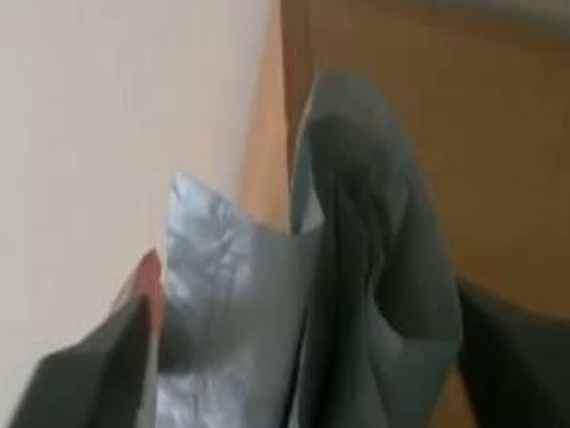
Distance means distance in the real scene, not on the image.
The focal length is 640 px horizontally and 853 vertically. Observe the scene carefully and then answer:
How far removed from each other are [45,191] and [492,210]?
267 mm

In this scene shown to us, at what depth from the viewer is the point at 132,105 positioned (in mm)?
355

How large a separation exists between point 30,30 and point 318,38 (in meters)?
0.157

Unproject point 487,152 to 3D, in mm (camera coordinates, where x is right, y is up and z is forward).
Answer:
(80, 18, 258)

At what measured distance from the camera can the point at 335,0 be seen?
0.990ft

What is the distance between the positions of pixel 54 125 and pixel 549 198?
10.25 inches

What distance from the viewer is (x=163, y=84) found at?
1.146ft

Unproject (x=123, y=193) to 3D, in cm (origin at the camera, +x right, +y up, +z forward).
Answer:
(-9.9, 0.9, 38.6)

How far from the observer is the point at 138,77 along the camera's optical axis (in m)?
0.347

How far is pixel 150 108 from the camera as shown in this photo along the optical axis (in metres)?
0.358

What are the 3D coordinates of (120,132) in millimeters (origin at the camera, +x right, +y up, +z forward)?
(-94, 35, 364)

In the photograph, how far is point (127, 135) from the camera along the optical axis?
0.365 metres

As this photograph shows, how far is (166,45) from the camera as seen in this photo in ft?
1.108

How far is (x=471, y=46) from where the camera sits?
307 millimetres

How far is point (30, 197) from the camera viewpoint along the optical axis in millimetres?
386
